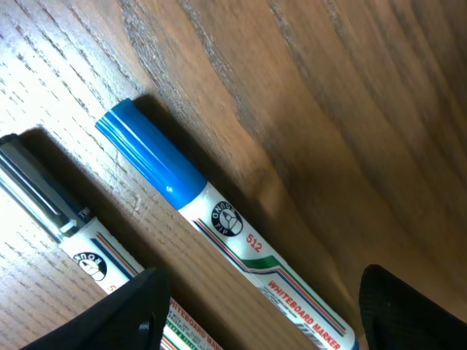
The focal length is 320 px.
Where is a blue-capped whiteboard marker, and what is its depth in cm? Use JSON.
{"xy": [125, 125], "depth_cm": 9.8}
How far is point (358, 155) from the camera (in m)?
0.119
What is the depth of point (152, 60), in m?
0.104
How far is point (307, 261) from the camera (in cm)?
13.4
